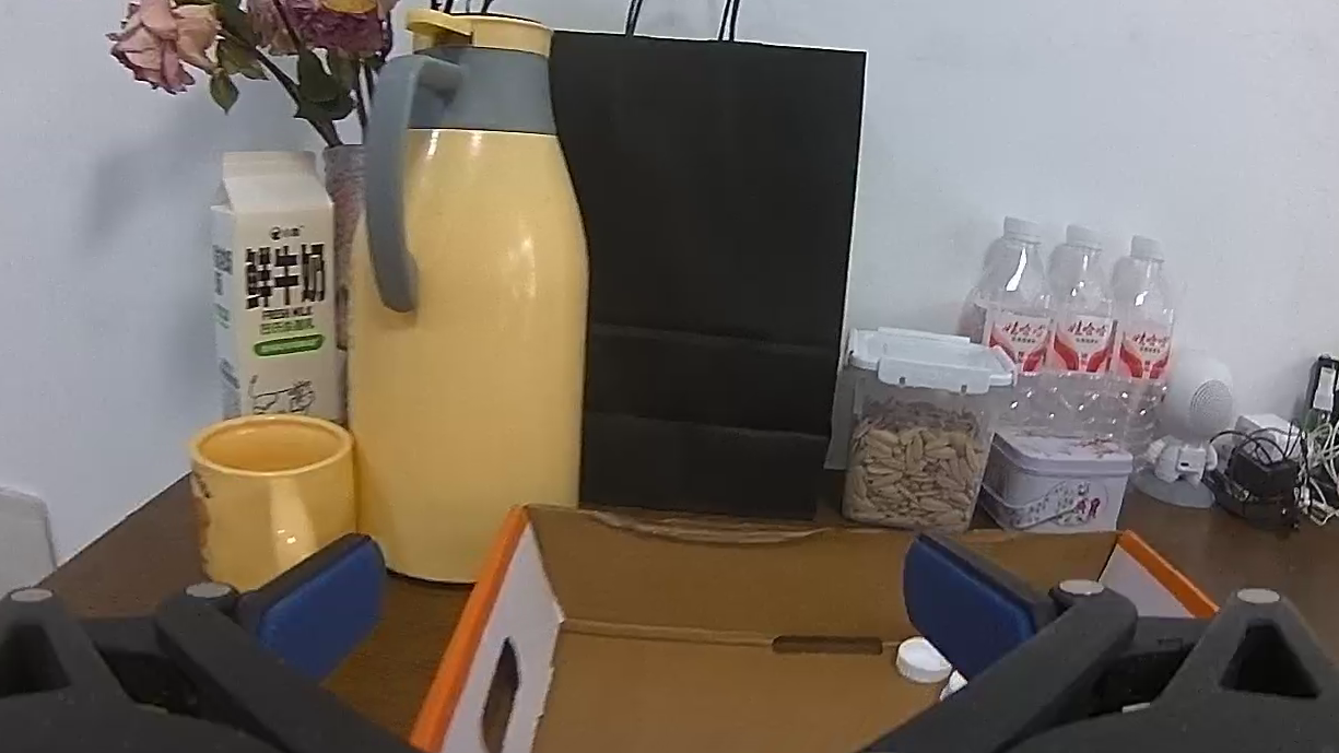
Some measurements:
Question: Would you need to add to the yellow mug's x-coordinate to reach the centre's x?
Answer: Yes.

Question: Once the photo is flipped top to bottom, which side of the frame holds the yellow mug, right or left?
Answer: Left.

